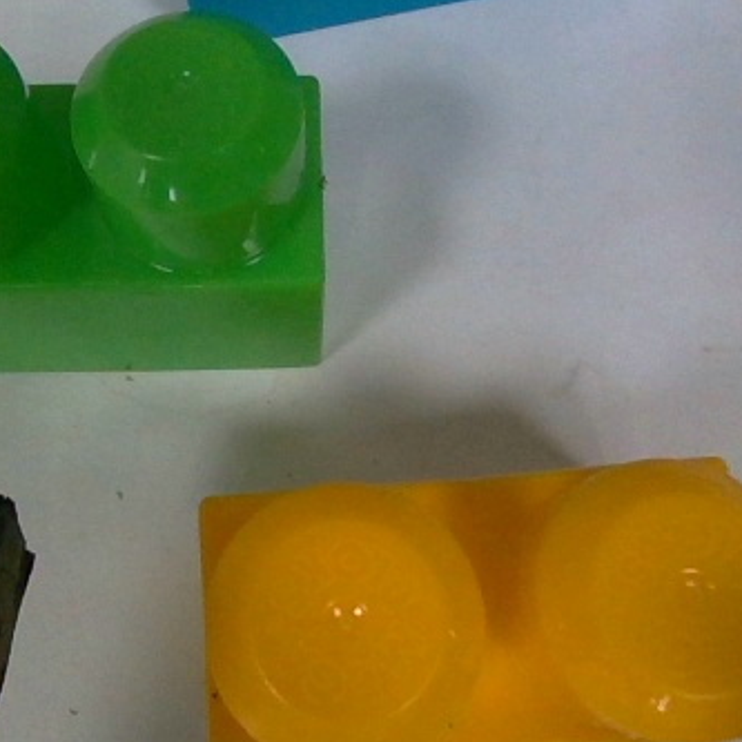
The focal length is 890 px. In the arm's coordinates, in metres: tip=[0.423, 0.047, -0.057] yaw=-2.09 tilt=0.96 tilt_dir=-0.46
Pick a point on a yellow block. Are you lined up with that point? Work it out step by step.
Yellow block: at (506, 609)
Where the gripper would land if lowered straight down: (380, 528)
Gap right in the picture ≈ 0.014 m
Gap up in the picture ≈ -0.010 m
Picture right, in the arm's axes = (cos(yaw), sin(yaw)) = (cos(-2.09), sin(-2.09)) = (-0.496, -0.868)
Picture up, in the arm's axes = (-sin(yaw), cos(yaw)) = (0.868, -0.496)
Move = gap right · picture right + gap up · picture up = 0.014 · (-0.496, -0.868) + (-0.010) · (0.868, -0.496) = (-0.016, -0.007) m
Goal = tip + move = (0.423, 0.047) + (-0.016, -0.007) = (0.407, 0.040) m
Distance to move = √((-0.016)² + (-0.007)²) = 0.017 m
Lined up (within 0.02 m)? 0.017 < 0.02, so yes
